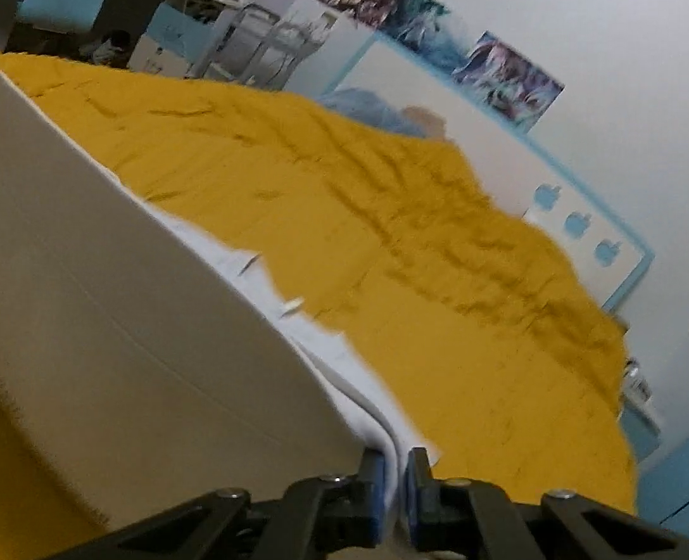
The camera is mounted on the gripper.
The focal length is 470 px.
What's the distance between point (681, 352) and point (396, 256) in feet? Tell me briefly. ~5.0 feet
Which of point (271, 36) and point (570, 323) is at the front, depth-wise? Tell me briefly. Point (570, 323) is closer.
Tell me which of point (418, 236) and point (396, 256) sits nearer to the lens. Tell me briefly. I'd say point (396, 256).
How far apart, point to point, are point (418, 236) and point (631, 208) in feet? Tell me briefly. Looks like 3.5 feet.
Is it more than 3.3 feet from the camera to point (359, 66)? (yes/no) yes
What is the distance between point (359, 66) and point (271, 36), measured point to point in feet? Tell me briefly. Roughly 1.4 feet.
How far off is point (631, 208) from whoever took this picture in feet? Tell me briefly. The depth is 5.5 feet.
